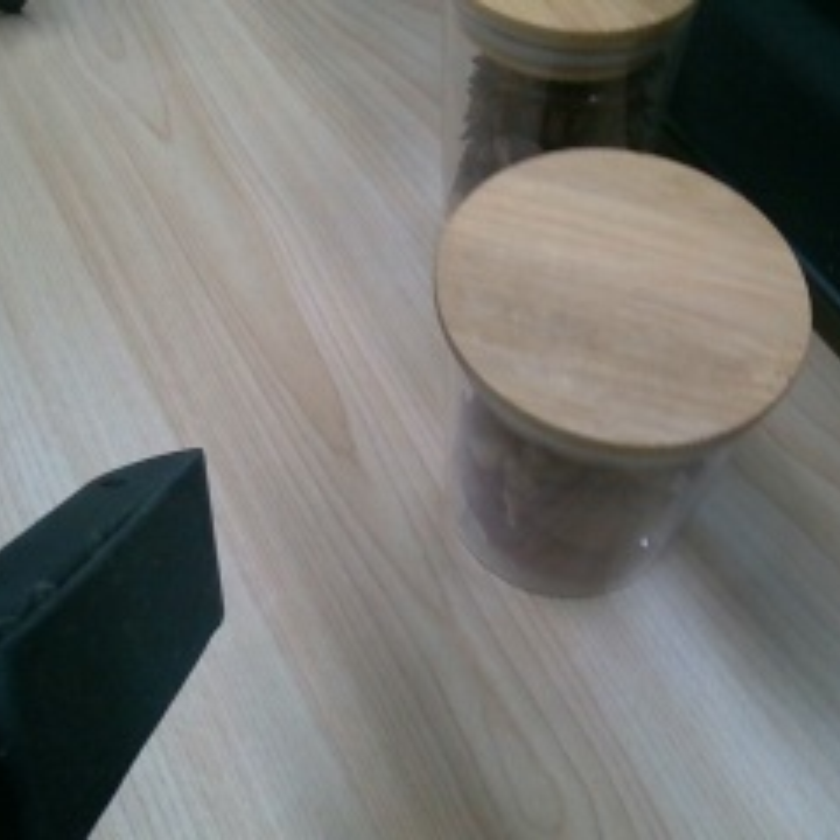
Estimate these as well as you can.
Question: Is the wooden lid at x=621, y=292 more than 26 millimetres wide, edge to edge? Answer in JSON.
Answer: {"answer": true}

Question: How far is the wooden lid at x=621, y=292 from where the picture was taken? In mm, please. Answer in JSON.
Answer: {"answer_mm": 134}

